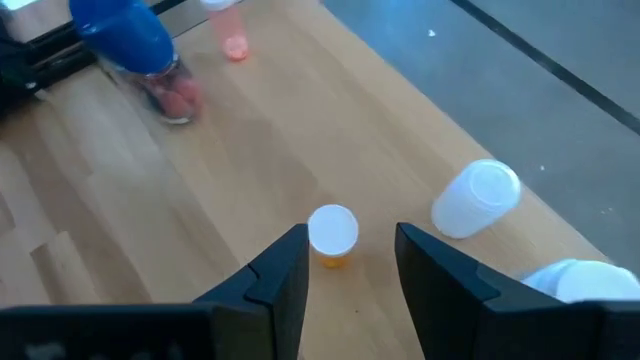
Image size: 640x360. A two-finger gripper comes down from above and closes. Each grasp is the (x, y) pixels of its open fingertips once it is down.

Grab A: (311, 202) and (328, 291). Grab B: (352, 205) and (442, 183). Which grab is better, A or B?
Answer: A

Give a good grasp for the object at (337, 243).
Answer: [[296, 249], [371, 234]]

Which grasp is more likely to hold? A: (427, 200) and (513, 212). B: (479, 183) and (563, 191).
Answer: A

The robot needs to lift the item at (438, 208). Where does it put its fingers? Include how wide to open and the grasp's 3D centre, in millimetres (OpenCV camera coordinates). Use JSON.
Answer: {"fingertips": [[439, 170], [502, 239]], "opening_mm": 55, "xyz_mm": [89, 14, 200]}

